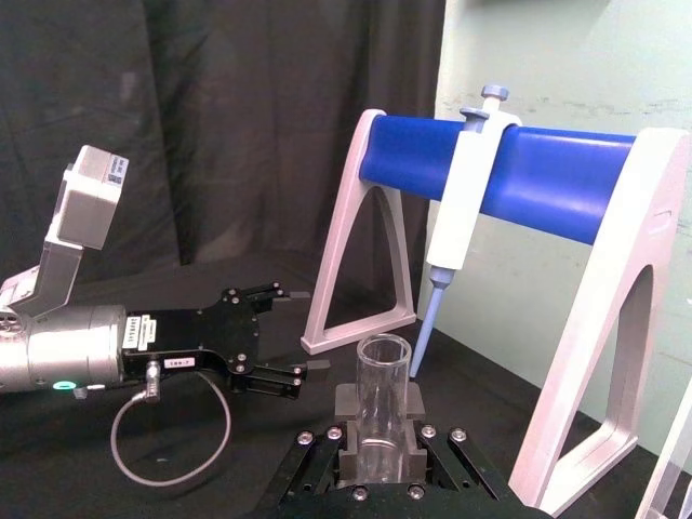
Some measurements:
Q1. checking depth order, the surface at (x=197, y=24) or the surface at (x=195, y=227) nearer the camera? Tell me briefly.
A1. Pretty sure it's the surface at (x=197, y=24).

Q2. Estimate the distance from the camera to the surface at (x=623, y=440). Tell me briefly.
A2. Around 361 millimeters.

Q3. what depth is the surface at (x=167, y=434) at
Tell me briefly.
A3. Somewhere near 377 millimeters.

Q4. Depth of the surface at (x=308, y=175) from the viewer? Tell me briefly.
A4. It's about 796 millimeters away.

